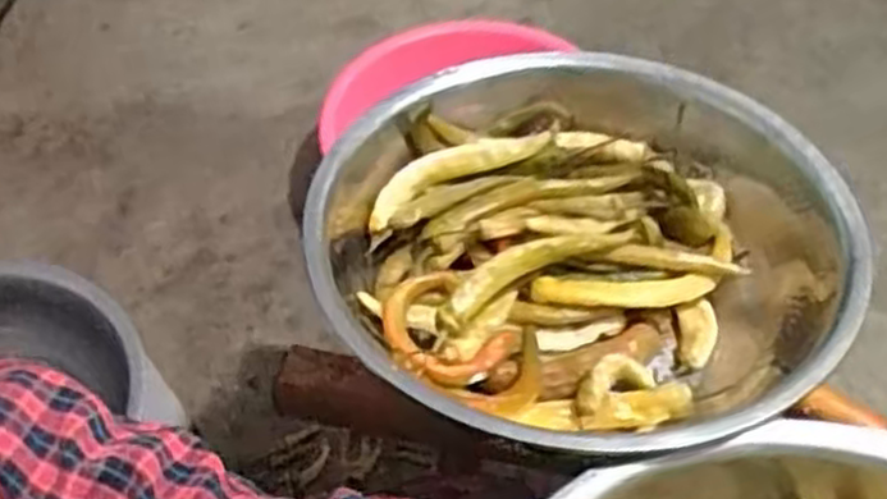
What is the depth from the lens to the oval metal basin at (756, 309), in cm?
63.1
